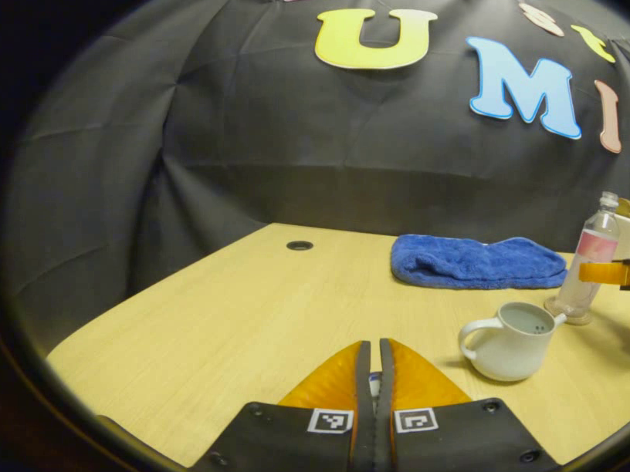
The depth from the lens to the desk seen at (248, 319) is 28 centimetres.
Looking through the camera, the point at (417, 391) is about 8 centimetres away.
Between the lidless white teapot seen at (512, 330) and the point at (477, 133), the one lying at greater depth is the point at (477, 133).
